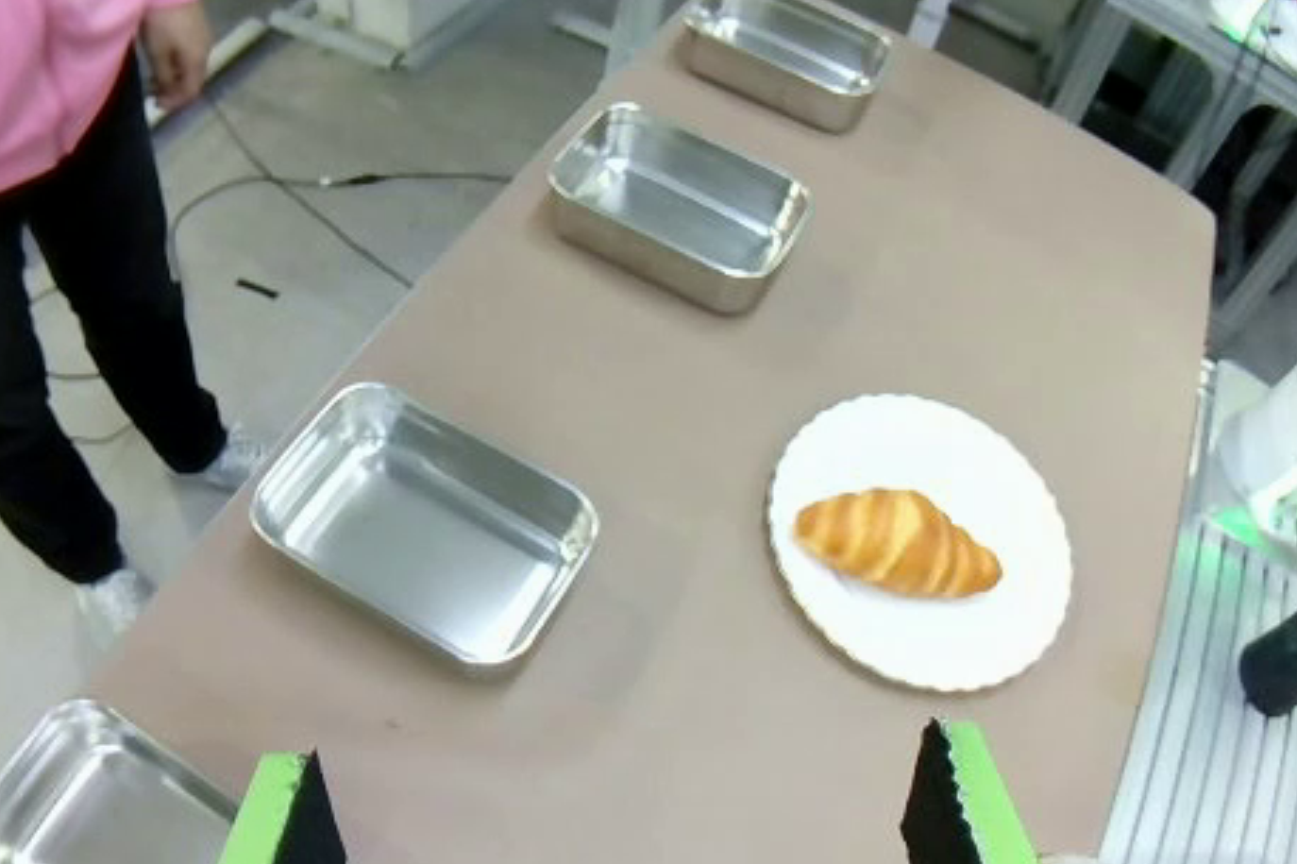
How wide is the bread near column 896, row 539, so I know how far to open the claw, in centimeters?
approx. 6.6 centimeters
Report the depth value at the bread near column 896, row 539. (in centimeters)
approx. 62.3 centimeters
